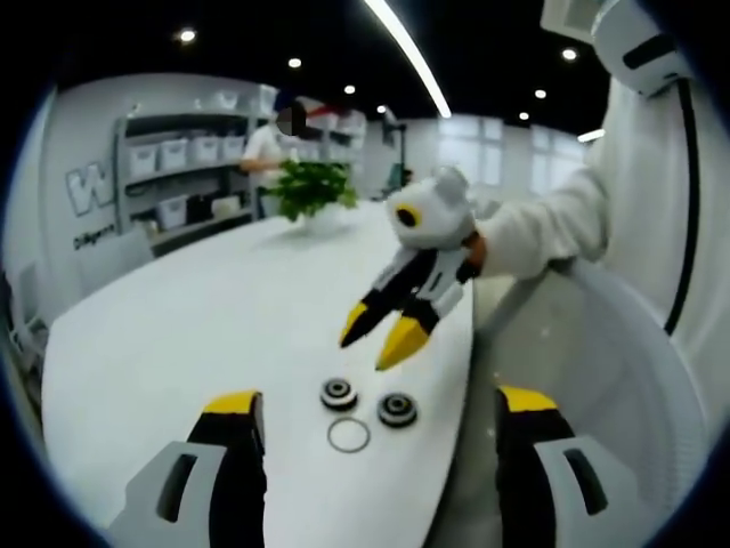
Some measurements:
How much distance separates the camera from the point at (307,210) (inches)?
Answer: 33.7
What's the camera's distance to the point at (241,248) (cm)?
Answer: 81.5
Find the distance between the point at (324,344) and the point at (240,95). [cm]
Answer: 291.5
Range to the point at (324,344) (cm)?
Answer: 35.3
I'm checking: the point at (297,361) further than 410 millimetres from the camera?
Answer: no
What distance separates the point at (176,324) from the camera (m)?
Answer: 0.367
